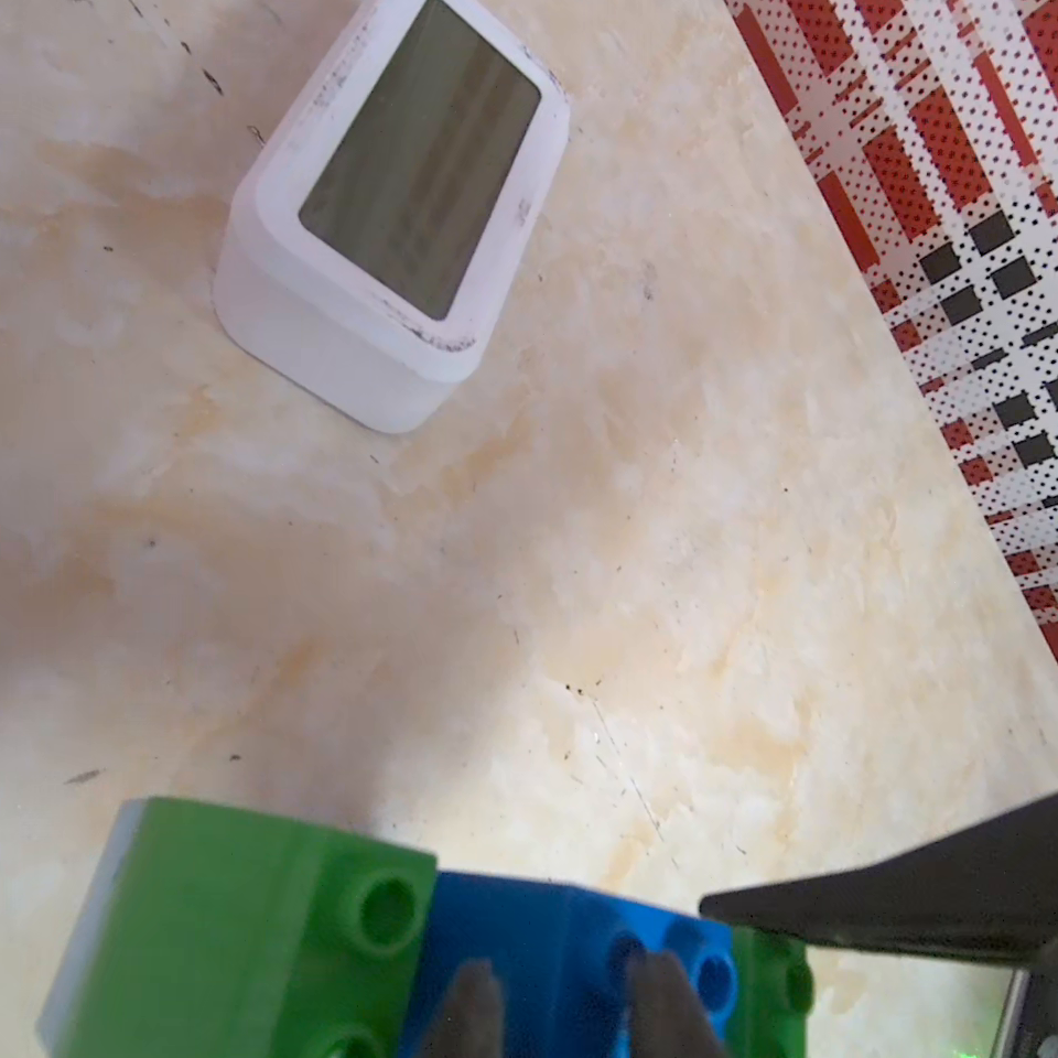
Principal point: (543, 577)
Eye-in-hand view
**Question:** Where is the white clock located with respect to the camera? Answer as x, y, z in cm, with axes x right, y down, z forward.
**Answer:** [-4.9, -10.3, 21.5]

